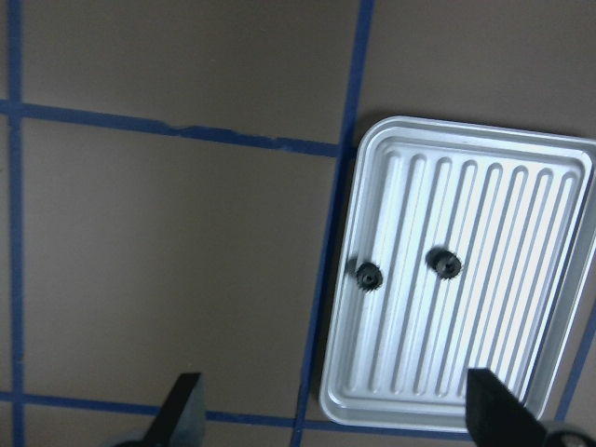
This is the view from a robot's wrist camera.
Should the jaws be shifted right to match up with the ribbed silver tray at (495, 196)?
Answer: Yes.
Is the small dark toothed gear at (369, 277) less than 4 inches from the gripper's fingertips?
Answer: No.
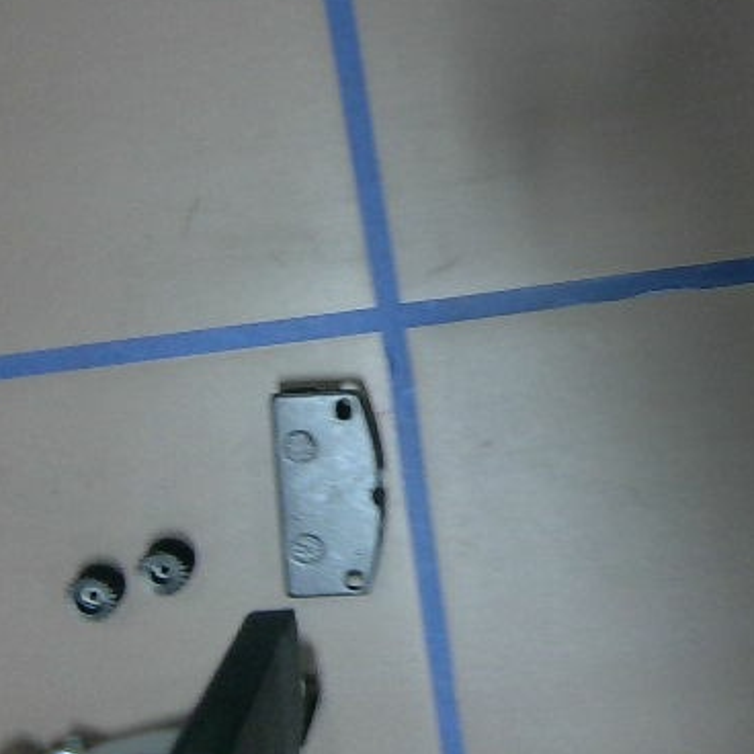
Should the jaws be shifted right to match up with the small dark toothed gear at (169, 562)?
Answer: No.
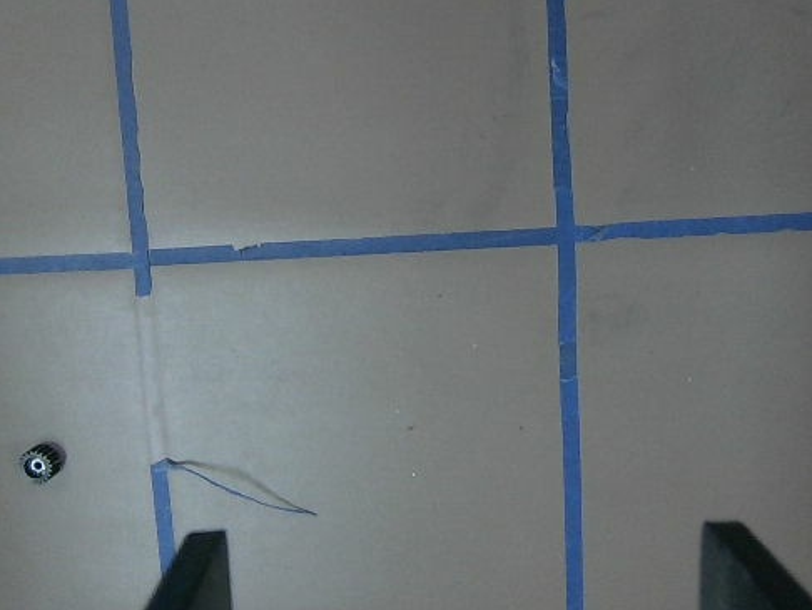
Should the jaws be shifted right to match up with the small dark toothed gear?
Answer: No.
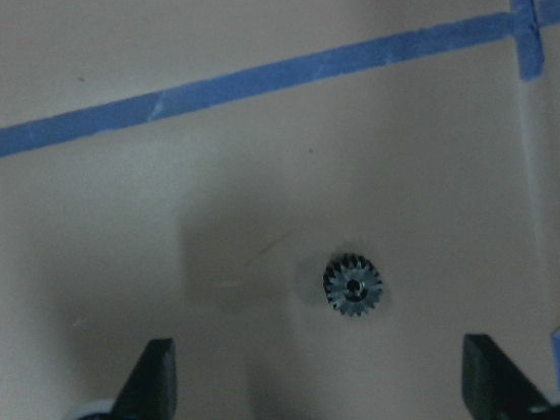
Should the jaws be shifted right to match up with the small dark toothed gear at (352, 280)?
Answer: Yes.
